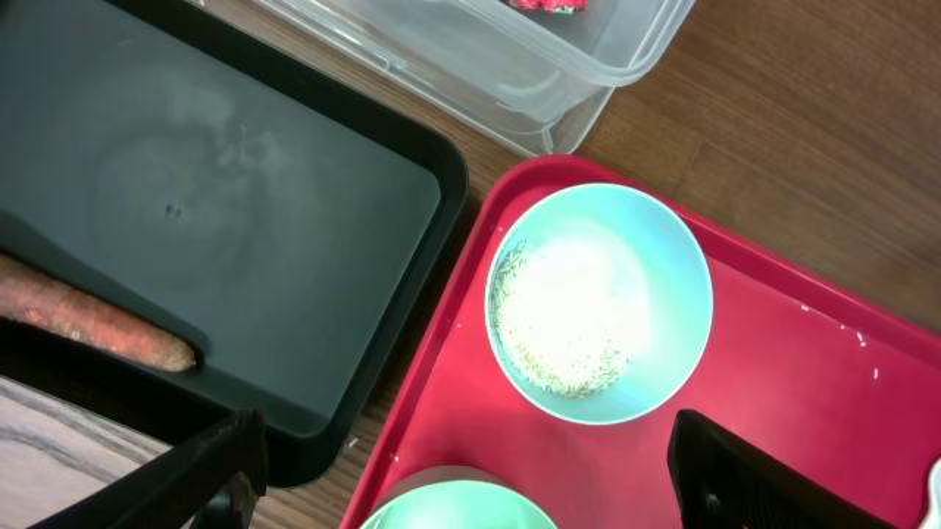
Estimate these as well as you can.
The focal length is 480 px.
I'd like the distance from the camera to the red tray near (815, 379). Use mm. Estimated at 304 mm.
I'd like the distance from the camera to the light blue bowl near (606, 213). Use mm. Estimated at 259 mm.
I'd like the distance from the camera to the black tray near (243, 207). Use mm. Estimated at 255 mm.
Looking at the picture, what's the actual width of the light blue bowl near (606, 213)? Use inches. 5 in or so.
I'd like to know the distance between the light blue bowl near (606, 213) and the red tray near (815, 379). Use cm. Roughly 19 cm.
